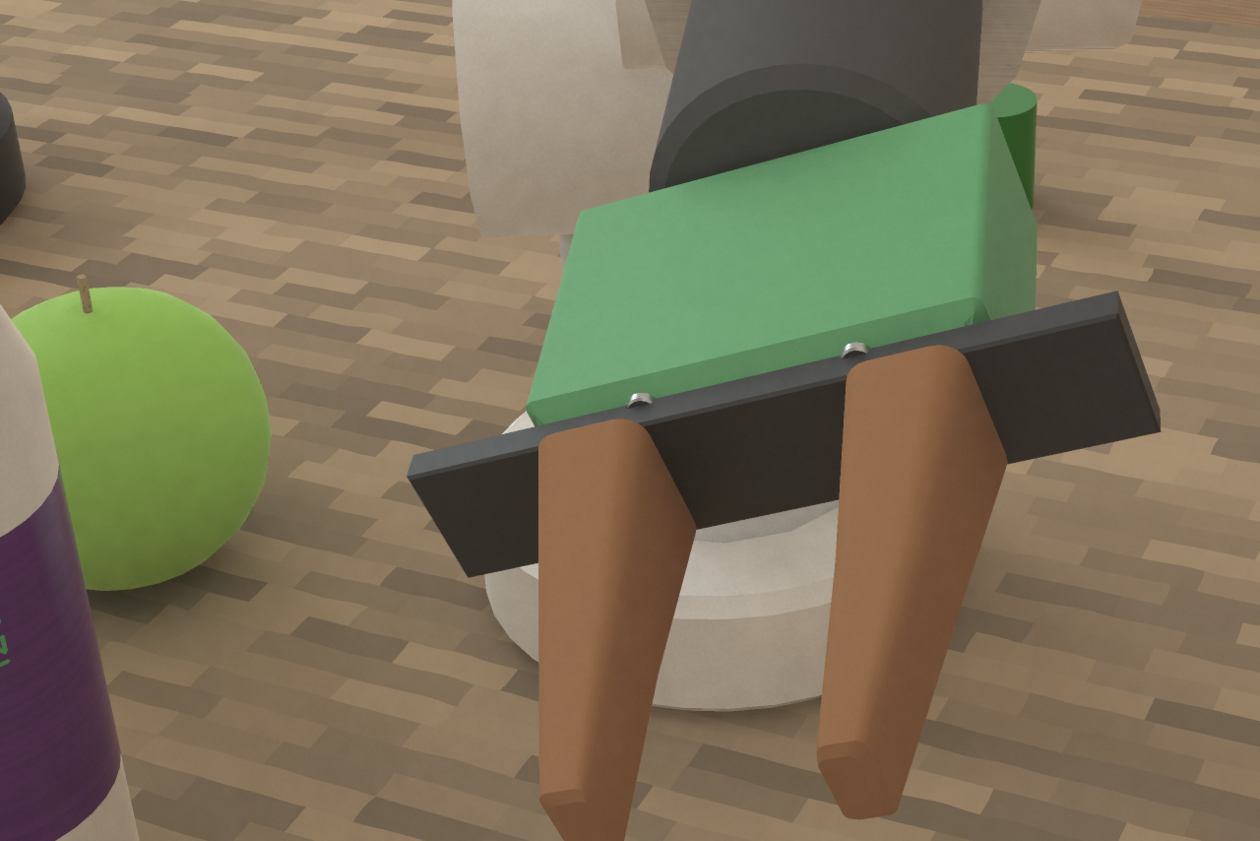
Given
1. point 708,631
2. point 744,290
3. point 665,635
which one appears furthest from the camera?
point 708,631

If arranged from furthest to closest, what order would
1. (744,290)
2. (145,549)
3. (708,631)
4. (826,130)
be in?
(145,549) → (708,631) → (826,130) → (744,290)

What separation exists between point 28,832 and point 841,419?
232 millimetres

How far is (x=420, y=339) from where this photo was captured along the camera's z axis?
760 millimetres

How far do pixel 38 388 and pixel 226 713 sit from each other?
0.15m

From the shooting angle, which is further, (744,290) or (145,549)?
(145,549)

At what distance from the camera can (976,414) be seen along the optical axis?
33.5cm

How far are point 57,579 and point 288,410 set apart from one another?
9.77 inches

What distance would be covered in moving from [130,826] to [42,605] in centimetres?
7.2

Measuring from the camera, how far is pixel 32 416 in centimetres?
46.6

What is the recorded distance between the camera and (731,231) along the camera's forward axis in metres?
0.38

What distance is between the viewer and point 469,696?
23.57 inches

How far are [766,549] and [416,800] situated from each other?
0.343ft

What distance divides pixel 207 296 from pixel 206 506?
0.620 feet

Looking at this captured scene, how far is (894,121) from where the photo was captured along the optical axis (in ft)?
1.26

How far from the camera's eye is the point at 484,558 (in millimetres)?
374

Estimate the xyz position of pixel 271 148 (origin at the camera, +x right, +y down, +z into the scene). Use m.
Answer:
(-0.135, -0.102, 0.893)

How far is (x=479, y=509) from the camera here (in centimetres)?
36.7

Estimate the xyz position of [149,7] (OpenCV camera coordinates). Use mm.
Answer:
(-208, -179, 1027)

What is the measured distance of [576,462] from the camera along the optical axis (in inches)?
13.70

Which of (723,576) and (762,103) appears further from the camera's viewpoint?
(723,576)

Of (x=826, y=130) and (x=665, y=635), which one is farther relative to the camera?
(x=826, y=130)

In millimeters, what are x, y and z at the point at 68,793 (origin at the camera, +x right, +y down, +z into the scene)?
(-118, 78, 498)
